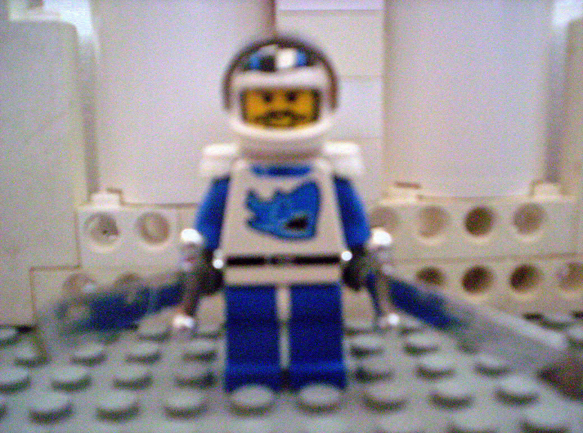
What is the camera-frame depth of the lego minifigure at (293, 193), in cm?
7.9
